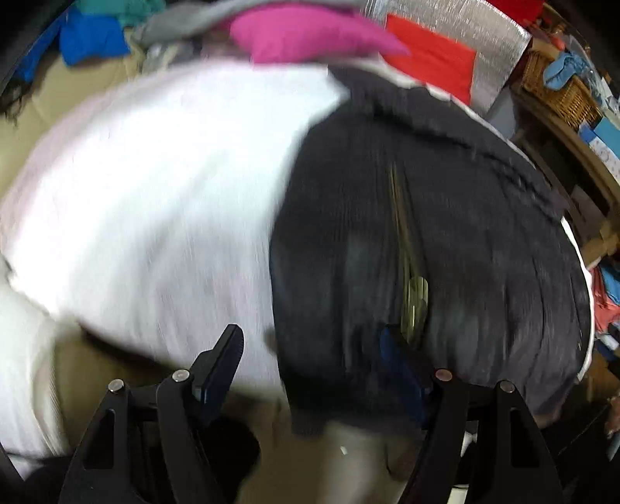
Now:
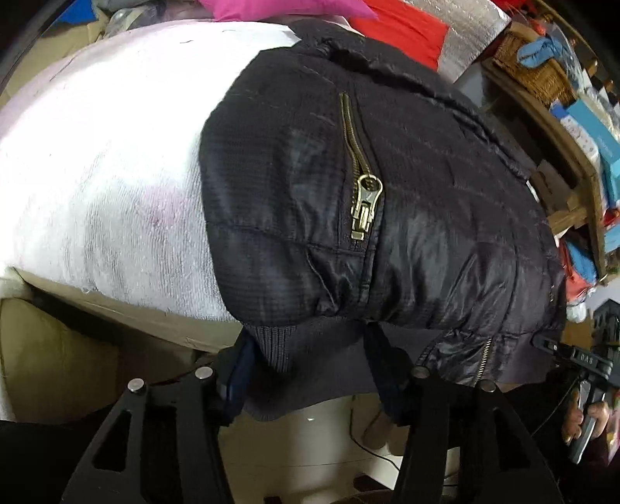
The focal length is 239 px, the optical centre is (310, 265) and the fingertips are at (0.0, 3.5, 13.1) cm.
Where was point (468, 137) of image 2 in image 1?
[506, 193]
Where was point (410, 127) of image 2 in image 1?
[453, 198]
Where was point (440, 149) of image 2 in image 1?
[480, 218]
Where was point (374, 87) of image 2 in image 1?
[418, 149]
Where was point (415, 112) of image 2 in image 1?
[457, 176]
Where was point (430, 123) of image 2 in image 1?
[471, 186]
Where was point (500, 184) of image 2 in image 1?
[534, 242]
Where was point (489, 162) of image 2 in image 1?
[525, 217]
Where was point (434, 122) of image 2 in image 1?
[474, 185]
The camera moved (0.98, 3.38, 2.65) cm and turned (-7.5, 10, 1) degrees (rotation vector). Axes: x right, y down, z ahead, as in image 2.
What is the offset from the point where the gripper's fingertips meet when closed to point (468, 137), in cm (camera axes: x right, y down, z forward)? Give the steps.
Match in image 1: (506, 193)
Lens distortion: too large to triangulate
Depth ≈ 20.2 cm
Right of the camera ≈ 18.4 cm
Down from the camera ≈ -14.8 cm
From the fingertips = (right, down, depth) - fingertips = (18.4, -14.8, 20.2) - (0.0, 3.5, 13.1) = (18.4, -18.3, 7.1) cm
Would closing now pinch that exact spot? no
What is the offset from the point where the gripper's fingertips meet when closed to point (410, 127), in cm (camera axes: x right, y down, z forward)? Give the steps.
Match in image 1: (453, 198)
Lens distortion: too large to triangulate
Depth ≈ 15.1 cm
Right of the camera ≈ 7.8 cm
Down from the camera ≈ -10.7 cm
From the fingertips = (right, down, depth) - fingertips = (7.8, -10.7, 15.1) - (0.0, 3.5, 13.1) = (7.8, -14.2, 2.0) cm
Would closing now pinch that exact spot? no
